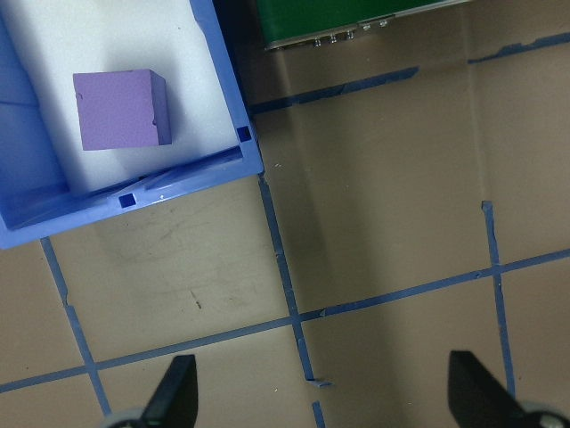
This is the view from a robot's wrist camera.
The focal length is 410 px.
Prompt: would the purple block at pixel (121,104) be more than 30 mm across
True or false?
Response: true

Prompt: Looking at this photo, what's the depth of the purple block at pixel (121,104)?
Response: around 330 mm

